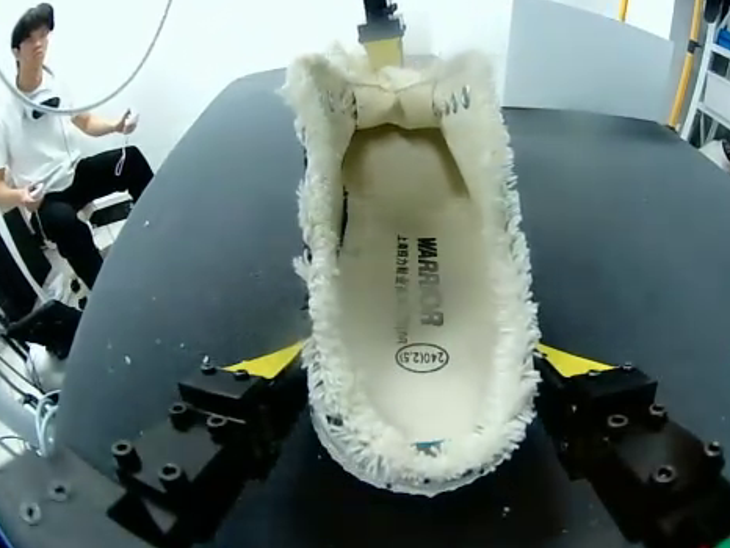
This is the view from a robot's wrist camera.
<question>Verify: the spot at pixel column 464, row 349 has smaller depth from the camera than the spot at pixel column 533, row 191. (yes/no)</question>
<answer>Yes</answer>
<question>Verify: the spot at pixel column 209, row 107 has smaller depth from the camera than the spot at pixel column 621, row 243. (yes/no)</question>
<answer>No</answer>
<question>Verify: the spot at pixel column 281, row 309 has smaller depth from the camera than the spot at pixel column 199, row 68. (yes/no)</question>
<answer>Yes</answer>
